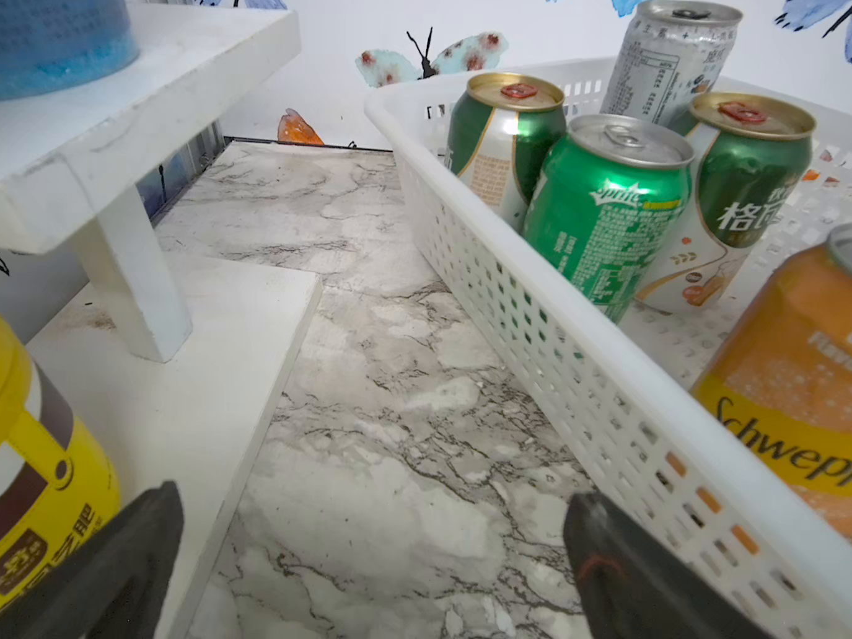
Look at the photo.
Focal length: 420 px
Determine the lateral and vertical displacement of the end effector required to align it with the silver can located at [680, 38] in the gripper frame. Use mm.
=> right by 173 / up by 93
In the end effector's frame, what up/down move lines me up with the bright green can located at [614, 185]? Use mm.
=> up by 39
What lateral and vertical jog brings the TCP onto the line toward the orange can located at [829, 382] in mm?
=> right by 138 / up by 5
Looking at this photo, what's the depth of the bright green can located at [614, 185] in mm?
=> 180
